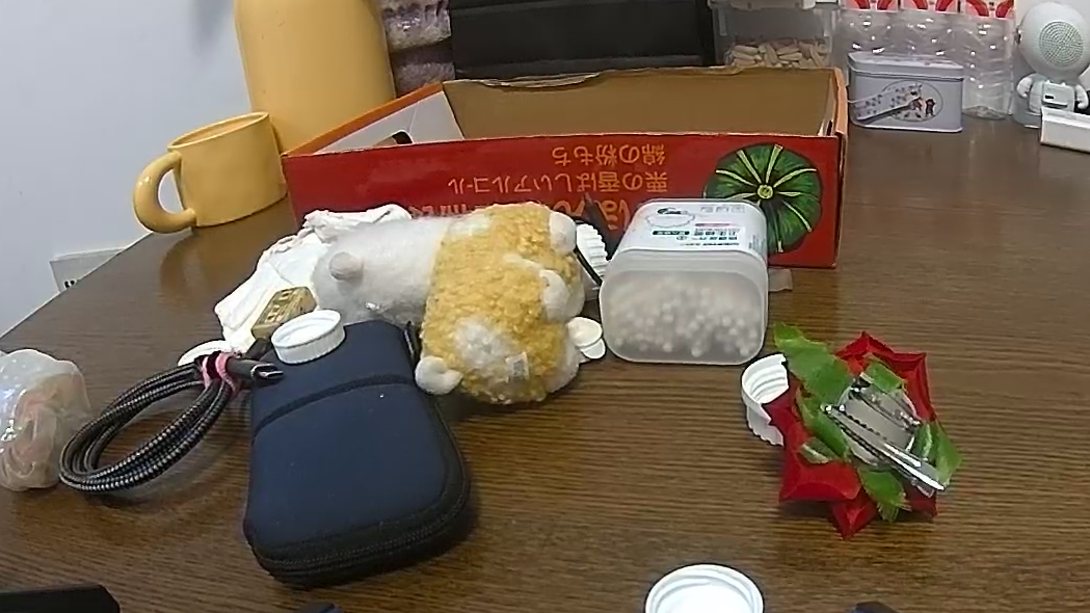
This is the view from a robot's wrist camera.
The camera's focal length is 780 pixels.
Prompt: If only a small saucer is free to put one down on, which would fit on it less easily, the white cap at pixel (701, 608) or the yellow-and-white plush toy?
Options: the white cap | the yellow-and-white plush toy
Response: the yellow-and-white plush toy

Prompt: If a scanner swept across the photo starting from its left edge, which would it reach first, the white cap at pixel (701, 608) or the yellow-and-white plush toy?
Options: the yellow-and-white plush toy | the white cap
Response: the yellow-and-white plush toy

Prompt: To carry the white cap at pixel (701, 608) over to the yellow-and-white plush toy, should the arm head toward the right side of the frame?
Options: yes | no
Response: no

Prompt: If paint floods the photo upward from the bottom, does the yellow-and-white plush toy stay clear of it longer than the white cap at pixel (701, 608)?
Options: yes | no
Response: yes

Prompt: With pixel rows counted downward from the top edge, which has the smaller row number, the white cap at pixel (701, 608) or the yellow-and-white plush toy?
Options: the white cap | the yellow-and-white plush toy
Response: the yellow-and-white plush toy

